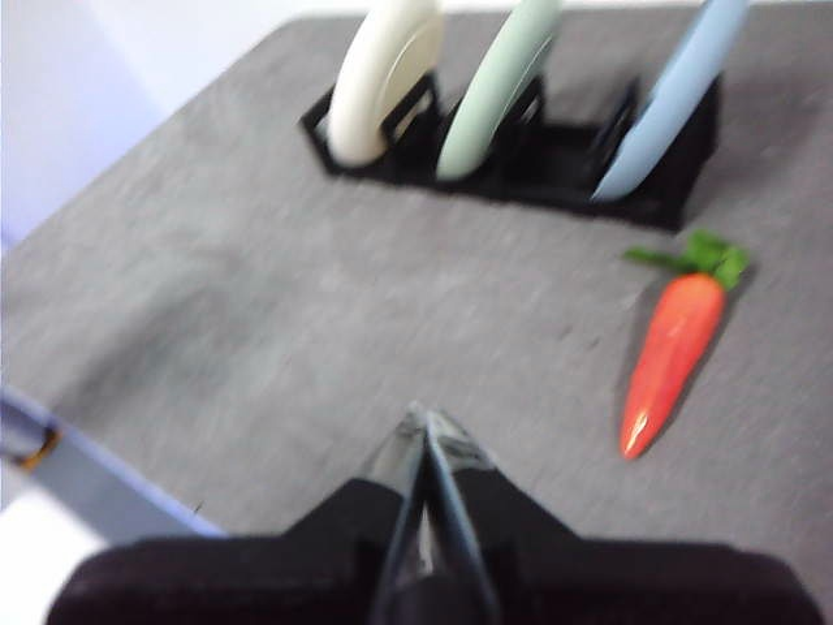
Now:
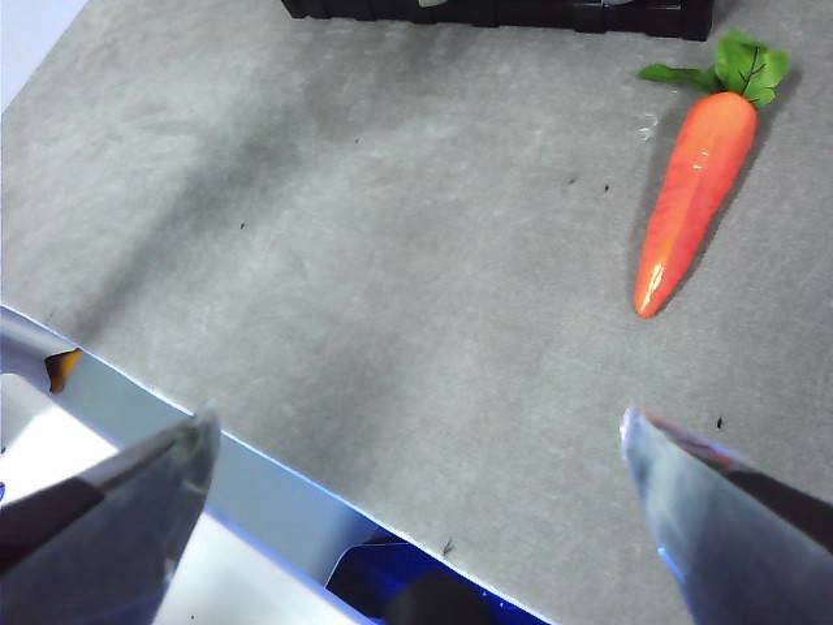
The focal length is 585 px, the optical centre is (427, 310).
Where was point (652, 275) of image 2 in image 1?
[636, 422]
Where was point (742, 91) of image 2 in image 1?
[710, 276]
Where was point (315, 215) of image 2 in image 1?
[331, 340]
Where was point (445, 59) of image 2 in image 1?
[459, 223]
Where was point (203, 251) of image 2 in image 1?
[219, 363]
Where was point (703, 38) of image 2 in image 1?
[676, 232]
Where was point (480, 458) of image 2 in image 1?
hidden
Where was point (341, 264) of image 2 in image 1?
[351, 386]
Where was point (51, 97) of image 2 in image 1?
[91, 213]
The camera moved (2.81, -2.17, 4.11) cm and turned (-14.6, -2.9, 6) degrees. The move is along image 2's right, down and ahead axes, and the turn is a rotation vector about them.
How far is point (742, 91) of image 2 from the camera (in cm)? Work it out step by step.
Same point in image 1: (710, 276)
Lens distortion: small
With the camera's turn undone = (710, 276) rotated by (14.6, 2.9, -6) degrees = (751, 83)
Parallax in x = 751 - 742 = 9 px, too small to triangulate
Estimated depth ≈ 35.6 cm
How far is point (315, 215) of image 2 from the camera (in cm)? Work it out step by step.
Same point in image 1: (331, 340)
Lens distortion: small
With the camera's turn undone = (331, 340) rotated by (14.6, 2.9, -6) degrees = (356, 198)
Parallax in x = 356 - 315 = 41 px
Pixels from centre = 356 - 427 = -71 px
Depth = (focal length · move right - pixels from centre · move ahead) / parallax = (585 · 2.81 - (-71) · 4.11) / 41 = (1643.85 - (-291.81)) / 41 = 1935.66 / 41 = 47.2 cm
